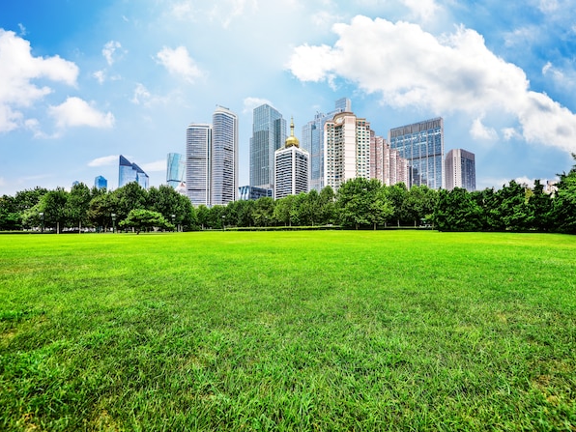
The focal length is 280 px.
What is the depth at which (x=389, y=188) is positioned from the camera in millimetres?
65541

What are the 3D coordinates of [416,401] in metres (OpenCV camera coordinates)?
(0.96, 1.39, 2.10)

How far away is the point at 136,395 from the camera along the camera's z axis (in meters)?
2.08

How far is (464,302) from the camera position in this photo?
15.4 ft

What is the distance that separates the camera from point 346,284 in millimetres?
5990

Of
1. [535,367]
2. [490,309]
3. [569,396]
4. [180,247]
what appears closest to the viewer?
[569,396]

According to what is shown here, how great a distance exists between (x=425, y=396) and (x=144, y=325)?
3254mm

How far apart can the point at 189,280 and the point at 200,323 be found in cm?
302

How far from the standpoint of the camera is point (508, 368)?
8.41 feet

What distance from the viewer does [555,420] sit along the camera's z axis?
1931 mm

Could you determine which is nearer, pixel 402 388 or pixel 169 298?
pixel 402 388

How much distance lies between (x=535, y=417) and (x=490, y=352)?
100 centimetres

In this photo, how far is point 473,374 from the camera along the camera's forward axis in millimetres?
2444

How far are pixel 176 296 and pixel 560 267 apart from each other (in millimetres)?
10646

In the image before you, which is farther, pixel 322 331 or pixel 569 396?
pixel 322 331

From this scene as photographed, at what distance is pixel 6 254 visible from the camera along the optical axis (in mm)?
11819

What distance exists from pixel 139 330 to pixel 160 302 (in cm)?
115

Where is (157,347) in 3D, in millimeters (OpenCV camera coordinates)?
(-1395, 1403, 2938)

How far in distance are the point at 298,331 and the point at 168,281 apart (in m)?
4.12

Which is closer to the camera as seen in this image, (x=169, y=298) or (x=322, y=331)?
(x=322, y=331)

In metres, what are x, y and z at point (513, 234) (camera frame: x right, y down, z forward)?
(25.08, 2.07, 31.25)

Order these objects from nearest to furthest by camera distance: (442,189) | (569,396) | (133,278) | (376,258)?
(569,396)
(133,278)
(376,258)
(442,189)

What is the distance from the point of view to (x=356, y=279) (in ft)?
21.3
